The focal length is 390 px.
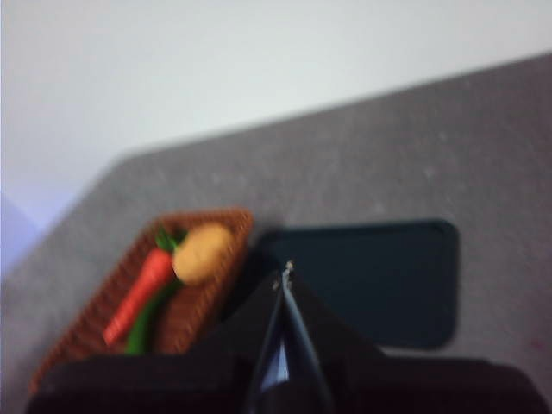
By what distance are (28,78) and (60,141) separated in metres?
0.171

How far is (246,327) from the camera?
9.1 centimetres

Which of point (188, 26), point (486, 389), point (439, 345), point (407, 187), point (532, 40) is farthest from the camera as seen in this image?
point (188, 26)

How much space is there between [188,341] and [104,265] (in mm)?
357

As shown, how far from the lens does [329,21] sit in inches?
26.53

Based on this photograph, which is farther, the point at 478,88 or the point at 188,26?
the point at 188,26

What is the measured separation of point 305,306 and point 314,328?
1.1 centimetres

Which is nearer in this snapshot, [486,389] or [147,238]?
[486,389]

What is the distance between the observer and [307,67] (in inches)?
29.15

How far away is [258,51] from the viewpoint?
74.2 cm

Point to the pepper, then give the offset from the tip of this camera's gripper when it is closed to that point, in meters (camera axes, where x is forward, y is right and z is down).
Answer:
(142,328), offset (0.345, -0.169, 0.117)

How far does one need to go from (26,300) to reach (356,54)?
739 millimetres

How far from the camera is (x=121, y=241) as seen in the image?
0.725m

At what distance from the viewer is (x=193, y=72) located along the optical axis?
2.647 feet

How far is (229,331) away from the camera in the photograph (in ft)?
0.290

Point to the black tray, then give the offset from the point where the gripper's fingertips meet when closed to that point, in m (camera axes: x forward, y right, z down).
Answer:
[379,276], offset (0.315, 0.107, 0.050)

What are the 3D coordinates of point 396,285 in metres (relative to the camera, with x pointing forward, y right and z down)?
(0.420, 0.122, 0.087)

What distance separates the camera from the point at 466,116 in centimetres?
58.6

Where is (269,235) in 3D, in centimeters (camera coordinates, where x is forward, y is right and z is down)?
(56.5, -1.9, 4.4)
